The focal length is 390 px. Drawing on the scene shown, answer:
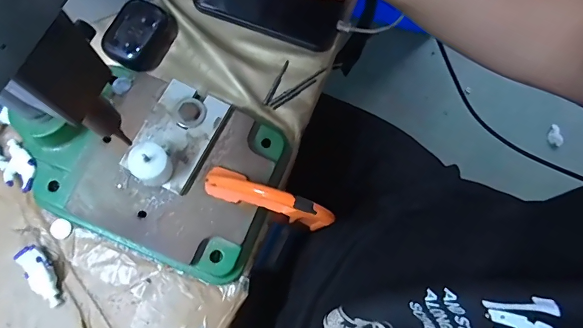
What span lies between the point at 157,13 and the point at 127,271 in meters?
0.269

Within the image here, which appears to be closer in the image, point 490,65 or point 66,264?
point 66,264

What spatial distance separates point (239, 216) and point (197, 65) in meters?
0.179

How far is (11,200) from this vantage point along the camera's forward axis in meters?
0.373

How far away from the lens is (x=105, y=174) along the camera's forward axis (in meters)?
0.349

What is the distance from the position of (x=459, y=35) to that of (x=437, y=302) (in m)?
0.257

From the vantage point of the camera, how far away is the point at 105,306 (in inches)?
14.01

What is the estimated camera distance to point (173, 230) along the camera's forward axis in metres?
0.340

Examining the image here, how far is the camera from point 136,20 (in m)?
0.408

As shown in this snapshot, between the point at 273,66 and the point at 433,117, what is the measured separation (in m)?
0.937

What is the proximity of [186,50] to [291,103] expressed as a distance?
5.11 inches

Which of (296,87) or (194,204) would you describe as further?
(296,87)

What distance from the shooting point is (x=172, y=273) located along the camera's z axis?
367 mm

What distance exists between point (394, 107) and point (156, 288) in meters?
1.045

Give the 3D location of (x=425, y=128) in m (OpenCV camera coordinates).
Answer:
(0.419, -0.112, 1.251)

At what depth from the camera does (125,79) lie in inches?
15.00

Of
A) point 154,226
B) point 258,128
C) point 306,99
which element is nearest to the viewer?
point 154,226

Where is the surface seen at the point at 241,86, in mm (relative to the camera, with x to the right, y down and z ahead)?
(-54, -83, 413)

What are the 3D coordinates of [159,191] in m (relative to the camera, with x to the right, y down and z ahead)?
(-0.121, 0.025, 0.348)

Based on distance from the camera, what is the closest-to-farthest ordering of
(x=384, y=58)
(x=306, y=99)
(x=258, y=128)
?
(x=258, y=128)
(x=306, y=99)
(x=384, y=58)

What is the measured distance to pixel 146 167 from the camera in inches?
12.21

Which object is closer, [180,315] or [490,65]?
[180,315]

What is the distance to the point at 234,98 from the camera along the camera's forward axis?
0.413 m
